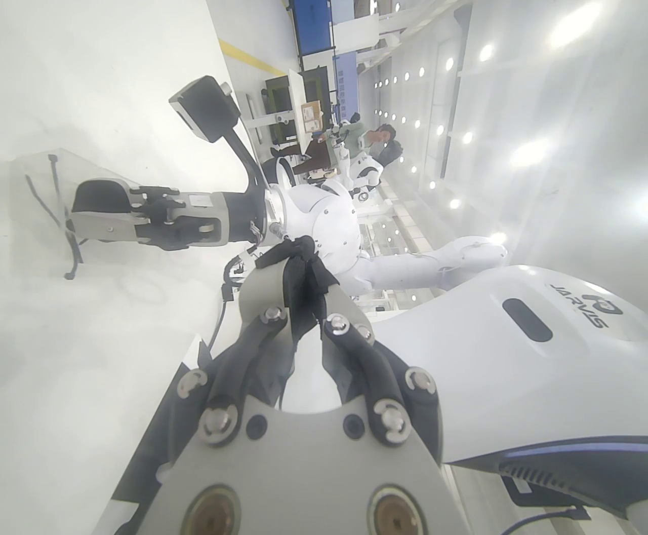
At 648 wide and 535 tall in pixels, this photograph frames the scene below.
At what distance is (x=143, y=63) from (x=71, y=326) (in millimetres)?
358

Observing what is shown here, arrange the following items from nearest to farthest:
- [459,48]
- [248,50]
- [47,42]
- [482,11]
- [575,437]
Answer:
1. [47,42]
2. [575,437]
3. [248,50]
4. [482,11]
5. [459,48]

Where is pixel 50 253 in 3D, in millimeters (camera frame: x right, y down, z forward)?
(-230, -11, 199)

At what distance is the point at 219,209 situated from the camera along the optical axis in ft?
0.751

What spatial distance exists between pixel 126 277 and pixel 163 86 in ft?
1.002

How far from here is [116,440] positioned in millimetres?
235

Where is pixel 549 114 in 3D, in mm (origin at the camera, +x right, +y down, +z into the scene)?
(3398, -2163, 3219)

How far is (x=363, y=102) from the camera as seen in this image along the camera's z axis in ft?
18.985

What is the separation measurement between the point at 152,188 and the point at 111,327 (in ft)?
0.507

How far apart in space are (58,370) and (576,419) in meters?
0.499

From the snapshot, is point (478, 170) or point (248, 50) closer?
point (248, 50)

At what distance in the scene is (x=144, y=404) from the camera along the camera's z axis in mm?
268

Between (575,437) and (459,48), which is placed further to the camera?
(459,48)

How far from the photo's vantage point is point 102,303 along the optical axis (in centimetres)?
23.6

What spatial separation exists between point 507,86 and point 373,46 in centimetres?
298.6

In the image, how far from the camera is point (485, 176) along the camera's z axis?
13.936 ft

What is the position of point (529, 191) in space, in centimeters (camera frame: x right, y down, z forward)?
(352.0, -120.2, 363.9)

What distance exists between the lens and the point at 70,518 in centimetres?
19.3

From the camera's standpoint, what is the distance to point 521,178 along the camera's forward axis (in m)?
3.712

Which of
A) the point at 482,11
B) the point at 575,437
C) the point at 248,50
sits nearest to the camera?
the point at 575,437

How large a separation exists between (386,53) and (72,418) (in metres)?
7.666

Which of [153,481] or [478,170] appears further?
[478,170]

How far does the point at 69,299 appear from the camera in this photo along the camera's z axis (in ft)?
0.685
